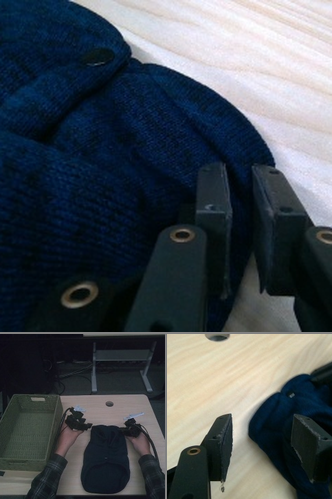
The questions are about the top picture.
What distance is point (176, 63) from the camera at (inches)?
Roughly 5.9 in from the viewpoint.

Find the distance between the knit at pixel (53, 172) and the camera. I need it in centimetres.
7.7 cm, roughly.

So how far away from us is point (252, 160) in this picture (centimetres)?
I'd estimate 9.2 cm.

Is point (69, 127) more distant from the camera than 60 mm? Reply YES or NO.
YES

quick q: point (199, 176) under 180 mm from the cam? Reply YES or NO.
YES

